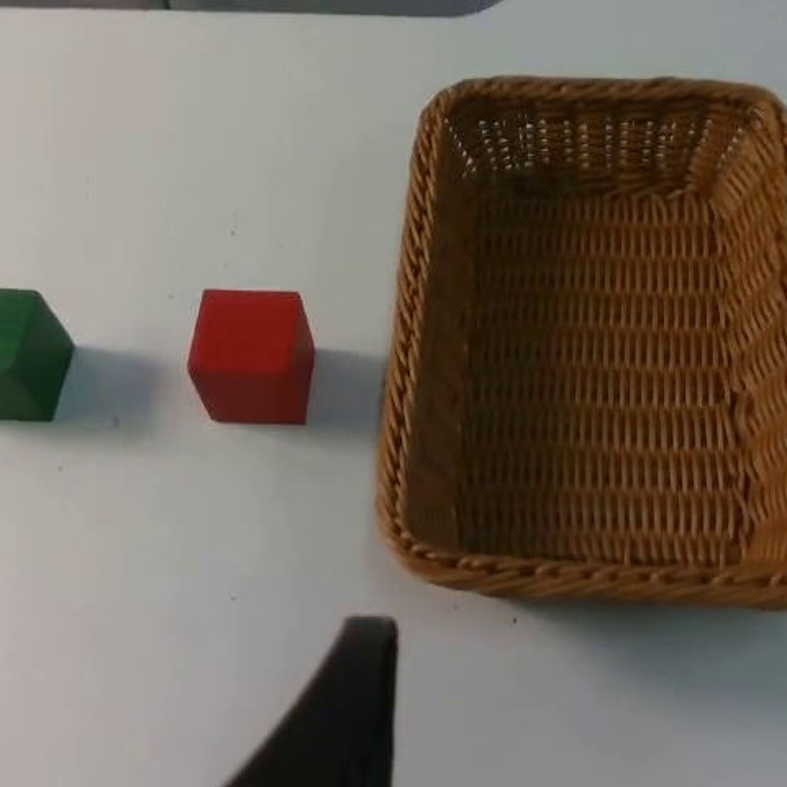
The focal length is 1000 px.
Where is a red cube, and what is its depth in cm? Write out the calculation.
Pixel: (250, 364)
Edges: (249, 422), (253, 293)
Apparent size = sqrt((253 - 249)^2 + (422 - 293)^2) = 129 px
Physical size ≈ 6.7 cm
Distance from the camera = focal length * physical size / apparent size = 1000 * 6.7 / 129 = 51.9 cm
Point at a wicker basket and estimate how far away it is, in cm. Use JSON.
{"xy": [614, 400], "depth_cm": 51.6}
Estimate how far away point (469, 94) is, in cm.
54.7
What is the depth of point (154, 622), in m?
0.469
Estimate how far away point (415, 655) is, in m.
0.455
